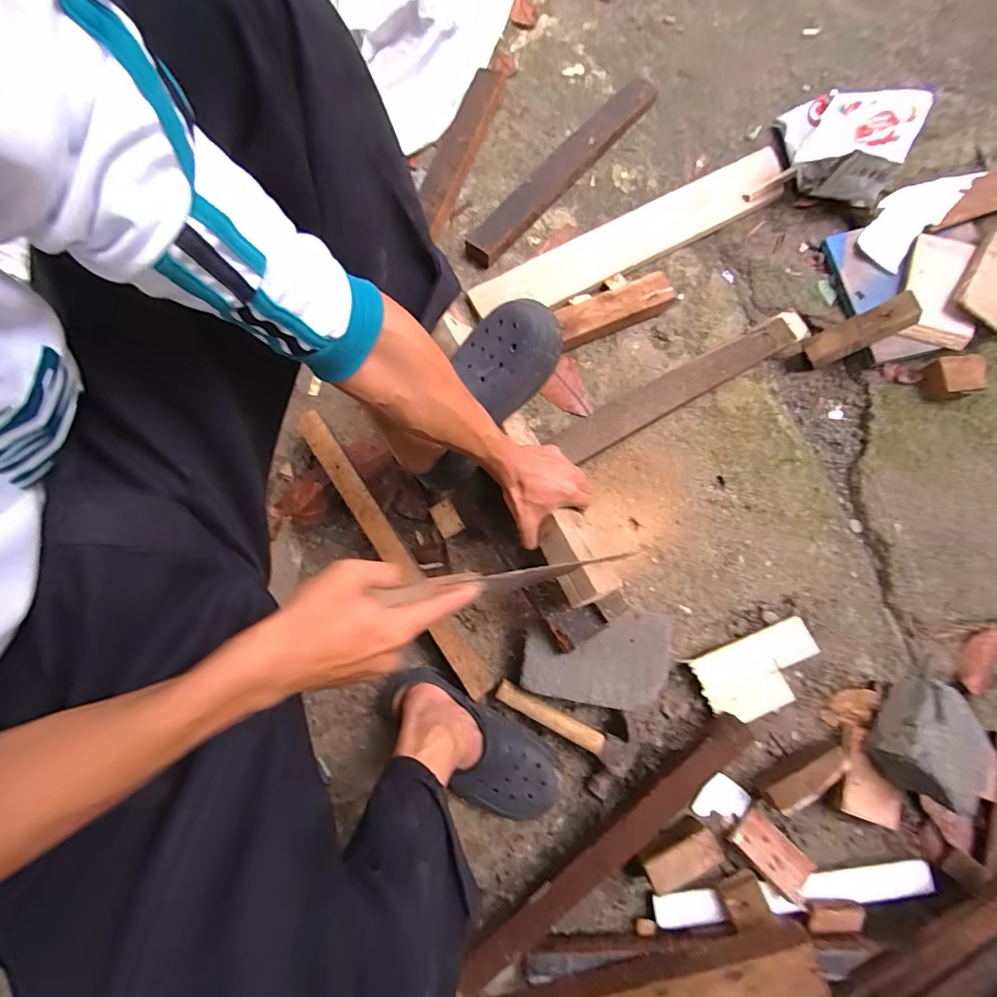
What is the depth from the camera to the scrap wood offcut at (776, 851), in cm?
61.8
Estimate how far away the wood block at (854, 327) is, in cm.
77.2
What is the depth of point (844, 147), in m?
0.767
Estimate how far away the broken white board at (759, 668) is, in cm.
69.5
